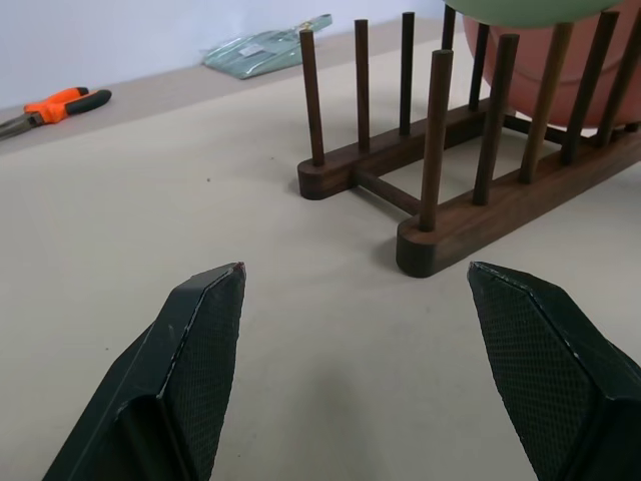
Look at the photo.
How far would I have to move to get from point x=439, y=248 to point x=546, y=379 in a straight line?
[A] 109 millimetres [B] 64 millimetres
A
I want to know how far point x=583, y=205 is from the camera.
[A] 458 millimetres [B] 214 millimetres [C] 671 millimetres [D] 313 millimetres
B
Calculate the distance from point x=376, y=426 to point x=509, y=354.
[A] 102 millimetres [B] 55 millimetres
B
